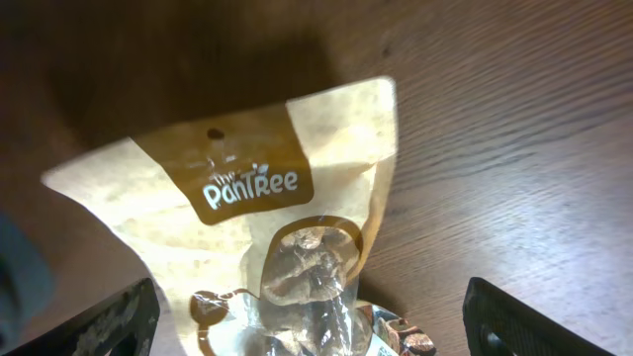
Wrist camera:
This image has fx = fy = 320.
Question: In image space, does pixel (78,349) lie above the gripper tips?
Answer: Nope.

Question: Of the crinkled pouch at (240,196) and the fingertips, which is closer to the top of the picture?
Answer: The crinkled pouch at (240,196).

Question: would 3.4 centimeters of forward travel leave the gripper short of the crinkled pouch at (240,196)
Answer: Yep.

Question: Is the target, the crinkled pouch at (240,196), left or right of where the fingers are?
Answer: left

